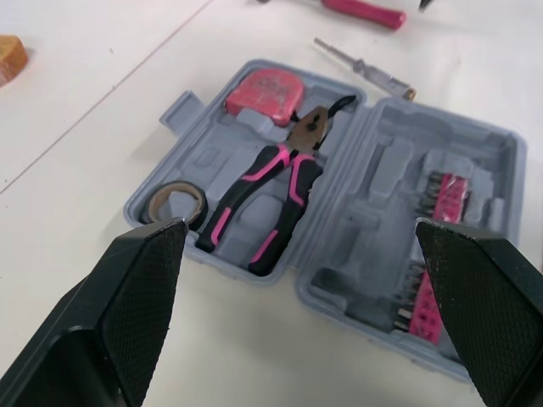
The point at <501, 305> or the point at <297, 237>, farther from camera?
the point at <297, 237>
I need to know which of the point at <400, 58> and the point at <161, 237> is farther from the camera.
the point at <400, 58>
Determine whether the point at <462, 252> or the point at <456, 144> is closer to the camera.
the point at <462, 252>
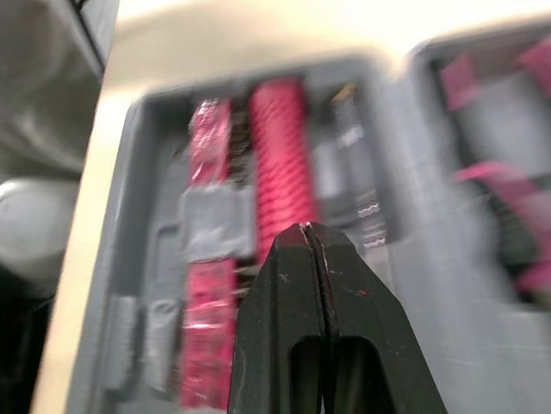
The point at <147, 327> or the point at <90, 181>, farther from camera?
the point at <90, 181>
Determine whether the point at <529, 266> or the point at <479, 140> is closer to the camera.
the point at <529, 266>
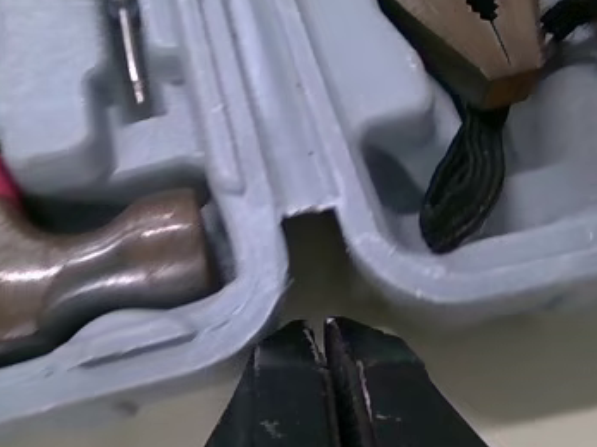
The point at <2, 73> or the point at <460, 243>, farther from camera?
the point at <2, 73>
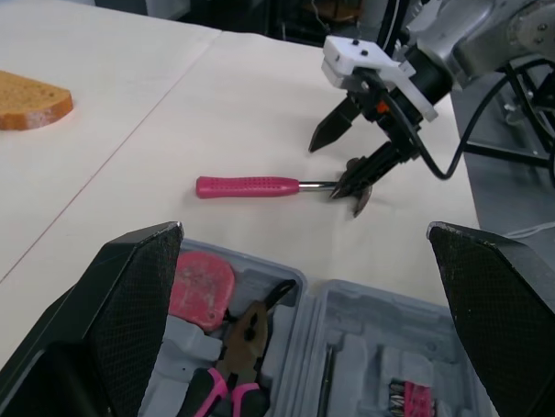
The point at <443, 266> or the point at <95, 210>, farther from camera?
the point at <95, 210>
